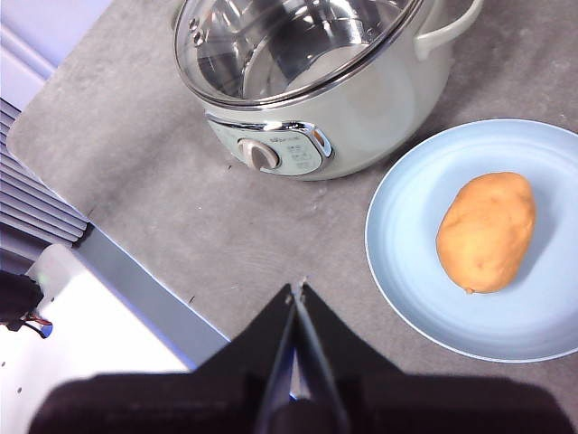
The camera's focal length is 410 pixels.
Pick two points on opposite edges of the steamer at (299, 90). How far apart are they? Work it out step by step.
True span ≈ 22.4 cm
Edge pixels: (191, 90), (442, 90)
Apparent span = 442 - 191 = 251 px
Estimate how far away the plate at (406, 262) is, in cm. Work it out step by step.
True span ≈ 19.9 cm
Edge pixels: (471, 122), (471, 357)
Apparent span = 357 - 122 = 235 px
Depth = focal length × true span / apparent span = 410 × 19.9 / 235 = 34.7 cm
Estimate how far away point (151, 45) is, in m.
0.659
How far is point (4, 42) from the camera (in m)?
1.221
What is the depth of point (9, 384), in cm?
47.4
